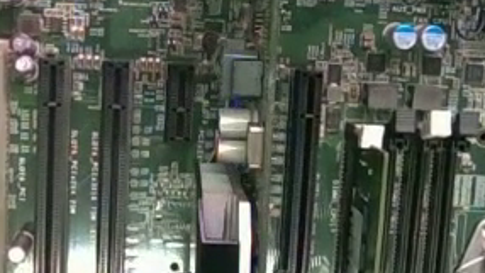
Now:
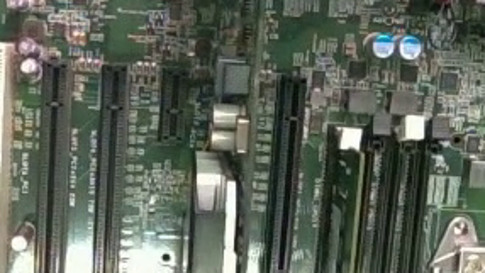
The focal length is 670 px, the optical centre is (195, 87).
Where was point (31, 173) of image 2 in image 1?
[28, 179]
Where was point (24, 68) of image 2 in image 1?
[19, 66]
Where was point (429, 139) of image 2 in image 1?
[456, 136]
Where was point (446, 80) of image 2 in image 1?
[472, 72]
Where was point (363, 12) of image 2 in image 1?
[382, 1]
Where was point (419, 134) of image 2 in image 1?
[446, 131]
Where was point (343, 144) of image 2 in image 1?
[364, 143]
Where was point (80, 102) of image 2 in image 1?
[80, 102]
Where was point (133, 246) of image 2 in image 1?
[138, 255]
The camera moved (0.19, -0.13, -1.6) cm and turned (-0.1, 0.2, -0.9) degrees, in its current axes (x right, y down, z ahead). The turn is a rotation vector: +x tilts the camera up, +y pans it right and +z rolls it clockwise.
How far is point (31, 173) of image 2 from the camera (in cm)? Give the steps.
Match in image 1: (28, 179)
Lens distortion: small
Without the rotation = (28, 179) rotated by (0.1, -0.2, 0.9) degrees = (24, 175)
Disparity in x = 24 - 31 = -7 px, too small to triangulate
Estimated depth: about 23.5 cm
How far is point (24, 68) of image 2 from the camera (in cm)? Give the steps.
Match in image 1: (19, 66)
Lens distortion: small
Without the rotation = (19, 66) rotated by (0.1, -0.2, 0.9) degrees = (17, 62)
Disparity in x = 17 - 24 = -7 px, too small to triangulate
Estimated depth: about 22.4 cm
